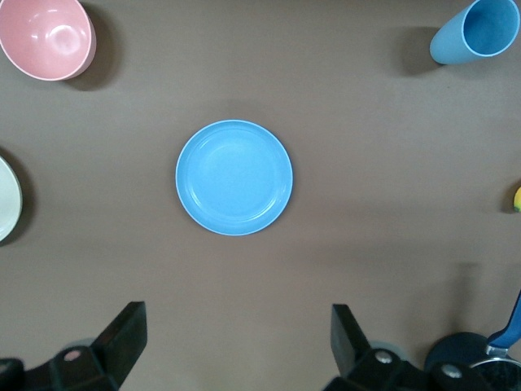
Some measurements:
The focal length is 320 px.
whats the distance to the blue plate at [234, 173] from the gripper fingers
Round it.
40 centimeters
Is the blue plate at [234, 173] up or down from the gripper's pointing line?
up
